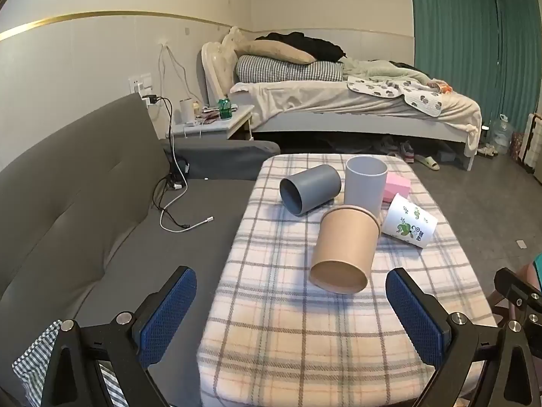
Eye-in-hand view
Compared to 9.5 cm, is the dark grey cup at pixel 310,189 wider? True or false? False.
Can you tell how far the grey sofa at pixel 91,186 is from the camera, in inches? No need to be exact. 21 in.
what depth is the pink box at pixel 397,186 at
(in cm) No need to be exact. 41 cm.
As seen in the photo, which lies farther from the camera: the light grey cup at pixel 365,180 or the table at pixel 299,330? The light grey cup.
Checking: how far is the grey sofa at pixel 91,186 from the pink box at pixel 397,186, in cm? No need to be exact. 84 cm.
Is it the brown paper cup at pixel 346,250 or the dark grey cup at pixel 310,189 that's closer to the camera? The brown paper cup.
